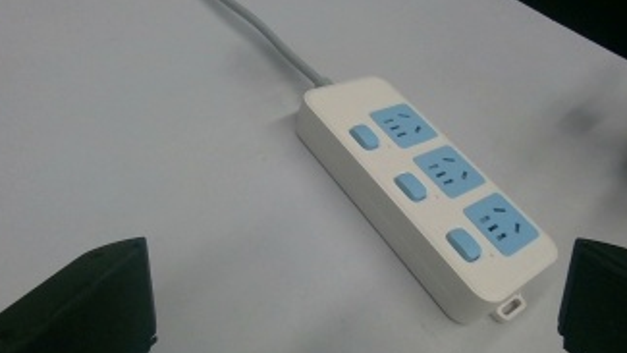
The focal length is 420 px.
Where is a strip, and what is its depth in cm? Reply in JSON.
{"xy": [431, 190], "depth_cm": 23.2}
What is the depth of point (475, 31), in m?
0.432
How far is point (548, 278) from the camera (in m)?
0.252
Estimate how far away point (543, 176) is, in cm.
31.2
